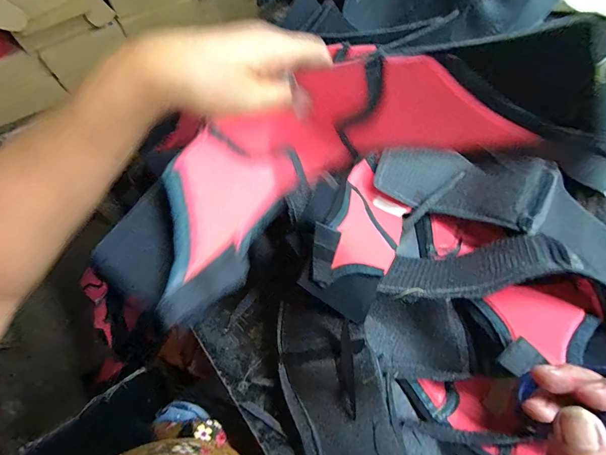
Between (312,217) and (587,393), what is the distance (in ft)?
0.808

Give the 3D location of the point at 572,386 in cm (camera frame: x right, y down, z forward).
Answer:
(14.9, 8.8, 17.9)

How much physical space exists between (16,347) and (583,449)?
1.458m

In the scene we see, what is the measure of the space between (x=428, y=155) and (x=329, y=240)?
0.201 meters

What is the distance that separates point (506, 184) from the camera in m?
0.386

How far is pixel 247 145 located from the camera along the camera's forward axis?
25.1 centimetres

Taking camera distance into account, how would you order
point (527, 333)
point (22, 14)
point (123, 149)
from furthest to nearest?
point (22, 14)
point (527, 333)
point (123, 149)

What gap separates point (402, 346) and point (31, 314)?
128.3 centimetres

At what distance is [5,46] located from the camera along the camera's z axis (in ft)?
2.341

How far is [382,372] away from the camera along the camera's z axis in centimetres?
34.9

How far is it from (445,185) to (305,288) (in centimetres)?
25.4

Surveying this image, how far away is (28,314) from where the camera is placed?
1.070 metres

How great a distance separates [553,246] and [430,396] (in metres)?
0.197

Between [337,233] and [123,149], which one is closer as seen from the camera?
[123,149]

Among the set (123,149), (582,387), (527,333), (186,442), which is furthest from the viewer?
(186,442)

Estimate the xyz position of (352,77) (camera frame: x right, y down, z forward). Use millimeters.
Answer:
(32, -97, 203)

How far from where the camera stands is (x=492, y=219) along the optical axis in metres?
0.382

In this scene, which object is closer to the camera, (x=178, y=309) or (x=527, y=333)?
(x=178, y=309)

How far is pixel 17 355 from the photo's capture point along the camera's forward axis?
1.051 m

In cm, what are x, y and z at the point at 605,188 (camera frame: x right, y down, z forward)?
(40.0, -5.2, 42.8)

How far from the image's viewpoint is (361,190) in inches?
16.93

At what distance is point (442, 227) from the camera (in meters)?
0.435

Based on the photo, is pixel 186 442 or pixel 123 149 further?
pixel 186 442
